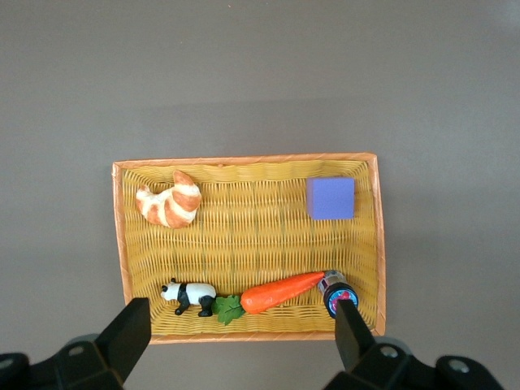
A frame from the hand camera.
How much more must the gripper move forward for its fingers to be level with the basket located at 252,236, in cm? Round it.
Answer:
36
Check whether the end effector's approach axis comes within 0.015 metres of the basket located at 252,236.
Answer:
No
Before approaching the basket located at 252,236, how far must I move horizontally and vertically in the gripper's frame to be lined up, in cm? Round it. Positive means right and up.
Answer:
[-1, -3]
